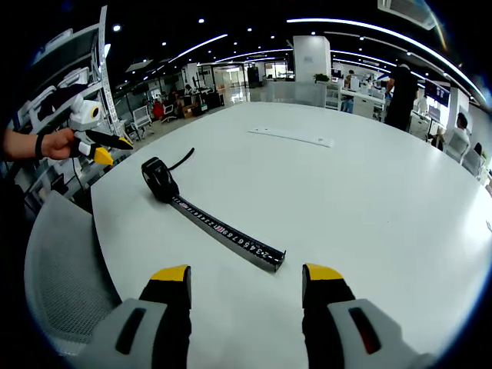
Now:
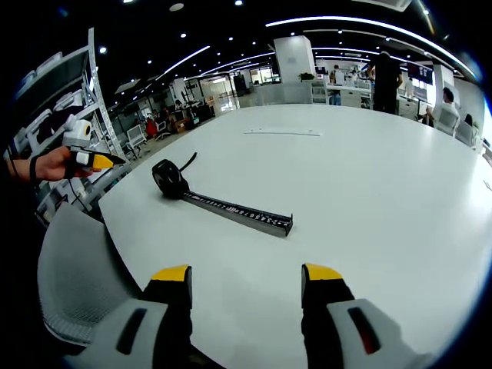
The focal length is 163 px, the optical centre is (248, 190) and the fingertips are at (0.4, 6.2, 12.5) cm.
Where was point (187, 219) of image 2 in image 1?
[172, 228]
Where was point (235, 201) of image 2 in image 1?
[226, 217]
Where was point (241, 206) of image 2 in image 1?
[231, 227]
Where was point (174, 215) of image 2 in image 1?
[160, 220]
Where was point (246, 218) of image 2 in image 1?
[234, 244]
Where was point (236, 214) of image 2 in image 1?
[223, 236]
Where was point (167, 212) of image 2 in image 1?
[154, 215]
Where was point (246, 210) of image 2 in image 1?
[235, 233]
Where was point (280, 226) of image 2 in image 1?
[270, 261]
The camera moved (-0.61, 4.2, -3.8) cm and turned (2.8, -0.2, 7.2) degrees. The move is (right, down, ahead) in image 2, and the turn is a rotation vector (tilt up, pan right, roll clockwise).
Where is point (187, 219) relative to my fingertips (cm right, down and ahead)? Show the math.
Match in image 1: (172, 228)
Lens distortion: too large to triangulate
Estimated depth: about 29.1 cm
Right of the camera: about -11.7 cm
Down from the camera: about 5.5 cm
Offset = (right, down, depth) - fingertips = (-11.7, 5.5, 29.1) - (0.4, 6.2, 12.5) = (-12.1, -0.7, 16.6) cm
Between the fingers? no
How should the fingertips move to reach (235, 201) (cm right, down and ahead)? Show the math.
Match in image 1: (226, 217)
Lens distortion: small
Corrected for the turn = (226, 217) rotated by (-2.8, 0.2, -7.2) degrees = (230, 228)
Parallax in y = 228 - 201 = 27 px
Pixels from centre = 228 - 190 = 38 px
Depth = (focal length * move down - pixels from centre * move ahead) / parallax = (163 * 4.2 - 38 * (-3.8)) / 27 = (684.6 - (-144.4)) / 27 = 829 / 27 = 30.7 cm
Right of the camera = (x - centre x) * depth / focal length = (235 - 248) * 30.7 / 163 = -2.4 cm
Down from the camera = (y - centre y) * depth / focal length = (201 - 190) * 30.7 / 163 = 2.1 cm
Offset = (right, down, depth) - fingertips = (-2.4, 2.1, 30.7) - (0.4, 6.2, 12.5) = (-2.8, -4.1, 18.2) cm
Between the fingers? no
